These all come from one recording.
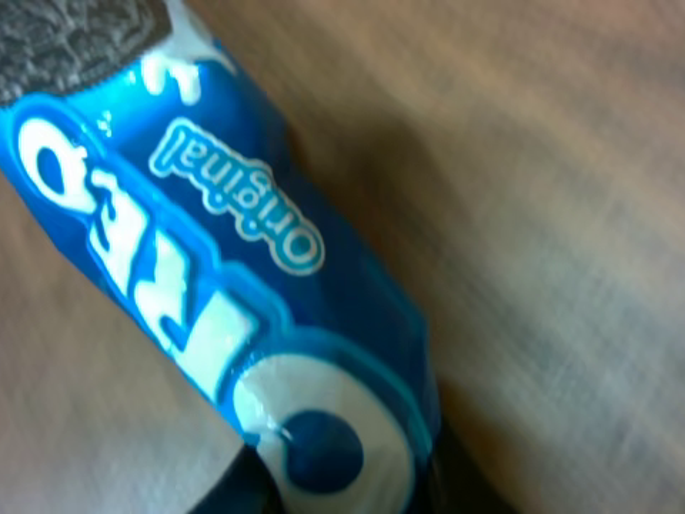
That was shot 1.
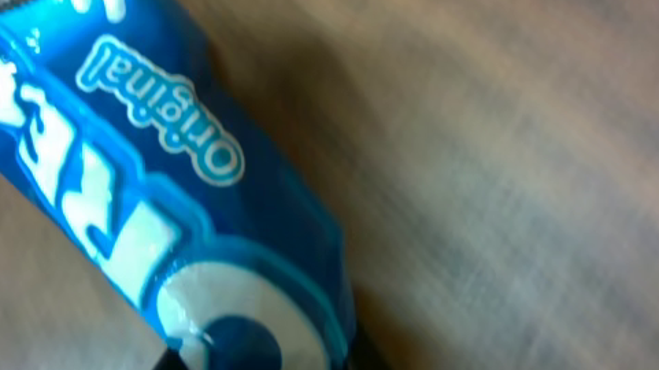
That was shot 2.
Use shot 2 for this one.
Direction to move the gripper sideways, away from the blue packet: right.
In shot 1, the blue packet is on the left.
